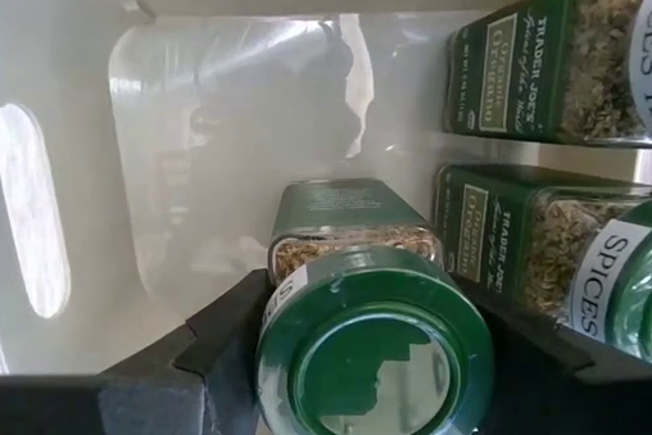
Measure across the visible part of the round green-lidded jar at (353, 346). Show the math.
Actual span ≈ 4.2 cm
Edges: (259, 346), (490, 346)
Span in pixels = 490 − 259 = 231 px
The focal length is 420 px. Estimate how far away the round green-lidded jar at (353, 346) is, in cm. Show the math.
Depth = focal length × actual span / span in pixels = 420 × 4.2 / 231 = 7.6 cm
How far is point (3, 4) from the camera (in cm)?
9.8
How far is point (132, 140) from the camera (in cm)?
16.5
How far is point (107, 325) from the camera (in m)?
0.15
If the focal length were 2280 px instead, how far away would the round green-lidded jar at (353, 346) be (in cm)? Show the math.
Depth = focal length × actual span / span in pixels = 2280 × 4.2 / 231 = 41.5 cm
